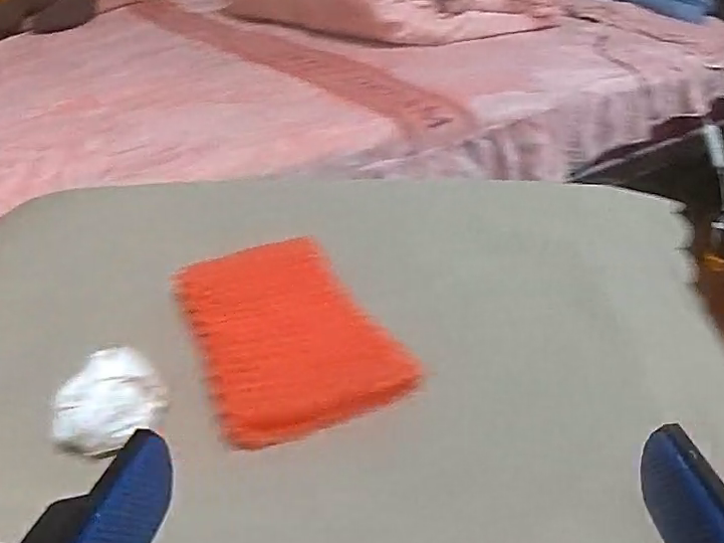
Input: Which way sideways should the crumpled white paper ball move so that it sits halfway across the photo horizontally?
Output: right
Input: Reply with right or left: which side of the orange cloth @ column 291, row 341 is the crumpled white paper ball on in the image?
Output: left
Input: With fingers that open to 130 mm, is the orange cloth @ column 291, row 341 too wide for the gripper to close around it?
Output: no
